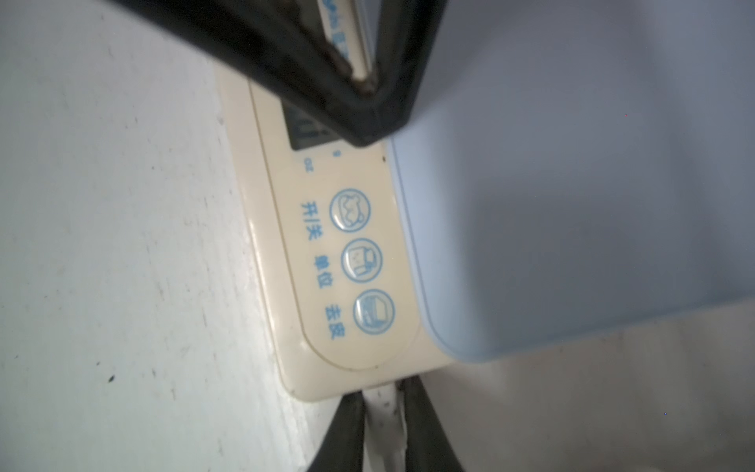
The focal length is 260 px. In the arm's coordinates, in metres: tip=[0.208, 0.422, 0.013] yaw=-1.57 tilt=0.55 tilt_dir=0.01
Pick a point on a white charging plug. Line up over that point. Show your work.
White charging plug: pixel (384, 412)
Going straight down, the gripper lands at: (381, 385)
Offset right in the image ≈ 0.001 m
Offset up in the image ≈ -0.009 m
Image right, in the arm's axes = (cos(yaw), sin(yaw)) = (cos(-1.57), sin(-1.57)) = (0.001, -1.000)
Image up, in the arm's axes = (-sin(yaw), cos(yaw)) = (1.000, 0.001)
Move = offset right · image right + offset up · image up = 0.001 · (0.001, -1.000) + (-0.009) · (1.000, 0.001) = (-0.009, -0.001) m
Target = tip + move = (0.208, 0.422) + (-0.009, -0.001) = (0.199, 0.421) m
Distance to move = √((-0.009)² + (-0.001)²) = 0.009 m
Already lined up (within 0.02 m)? 0.009 < 0.02, so yes
